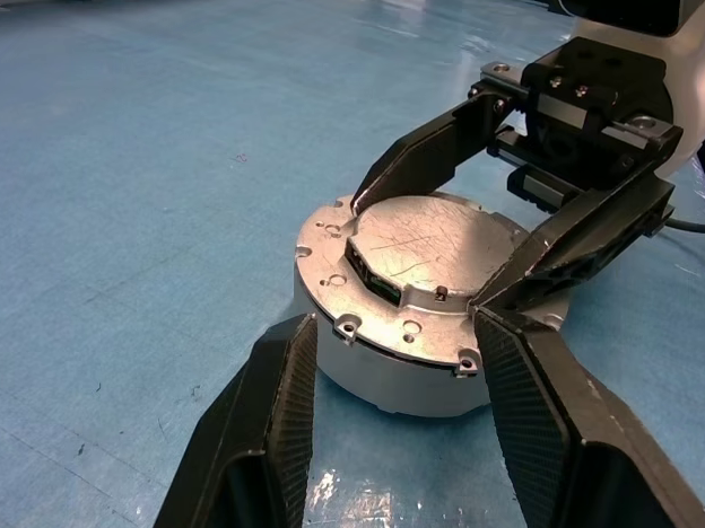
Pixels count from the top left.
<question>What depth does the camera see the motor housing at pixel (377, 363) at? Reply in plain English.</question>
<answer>The photo places the motor housing at pixel (377, 363) at a depth of 124 mm.</answer>
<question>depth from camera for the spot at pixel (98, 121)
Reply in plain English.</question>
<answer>Looking through the camera, the spot at pixel (98, 121) is about 275 mm away.</answer>
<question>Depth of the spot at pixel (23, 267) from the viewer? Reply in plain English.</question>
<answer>The spot at pixel (23, 267) has a depth from the camera of 175 mm.</answer>
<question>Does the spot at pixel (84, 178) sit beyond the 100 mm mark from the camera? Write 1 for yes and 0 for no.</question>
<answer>1</answer>
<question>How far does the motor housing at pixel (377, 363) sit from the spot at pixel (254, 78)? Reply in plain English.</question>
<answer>The distance from the spot at pixel (254, 78) to the motor housing at pixel (377, 363) is 309 mm.</answer>
